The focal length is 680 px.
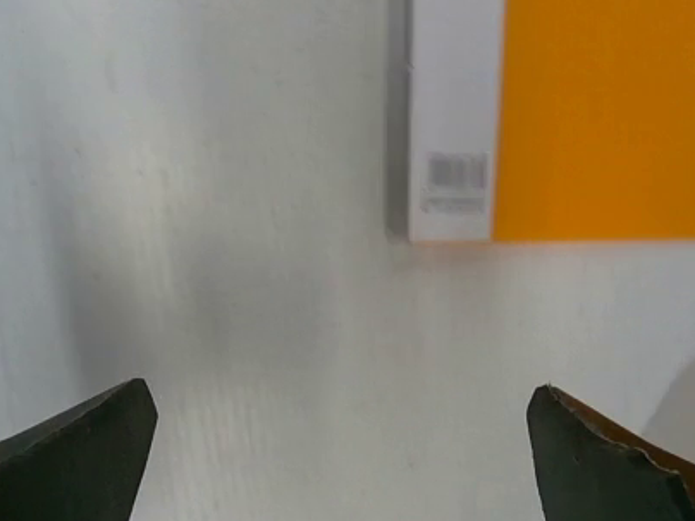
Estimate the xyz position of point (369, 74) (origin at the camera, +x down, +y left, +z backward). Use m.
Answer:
(-0.062, -0.007, -0.235)

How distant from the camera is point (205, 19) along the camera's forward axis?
21.4cm

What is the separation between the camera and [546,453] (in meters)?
0.133

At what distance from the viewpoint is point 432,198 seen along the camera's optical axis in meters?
0.241

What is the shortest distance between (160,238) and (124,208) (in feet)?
0.045

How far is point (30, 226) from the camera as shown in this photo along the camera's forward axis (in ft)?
0.659

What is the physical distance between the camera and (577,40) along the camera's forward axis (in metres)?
0.256

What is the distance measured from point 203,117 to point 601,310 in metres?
0.176

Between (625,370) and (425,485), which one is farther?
(625,370)

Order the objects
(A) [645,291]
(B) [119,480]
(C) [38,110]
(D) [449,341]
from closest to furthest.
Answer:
(B) [119,480]
(C) [38,110]
(D) [449,341]
(A) [645,291]

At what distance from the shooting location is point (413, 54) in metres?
0.237

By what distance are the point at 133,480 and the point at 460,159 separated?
158 mm

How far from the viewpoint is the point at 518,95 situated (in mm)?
250

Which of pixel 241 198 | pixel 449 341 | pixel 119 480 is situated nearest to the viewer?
pixel 119 480

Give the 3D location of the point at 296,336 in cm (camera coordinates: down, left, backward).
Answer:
(2.6, 1.7, -23.2)

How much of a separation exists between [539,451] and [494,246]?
0.127 metres

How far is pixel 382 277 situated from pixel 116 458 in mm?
132

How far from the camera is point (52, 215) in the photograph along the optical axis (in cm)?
20.3

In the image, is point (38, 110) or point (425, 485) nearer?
point (38, 110)

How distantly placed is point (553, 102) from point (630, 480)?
191 millimetres

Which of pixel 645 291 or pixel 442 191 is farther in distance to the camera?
pixel 645 291

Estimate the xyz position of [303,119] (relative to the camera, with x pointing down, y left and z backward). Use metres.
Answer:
(-0.046, 0.014, -0.228)

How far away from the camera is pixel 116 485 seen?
12.7cm
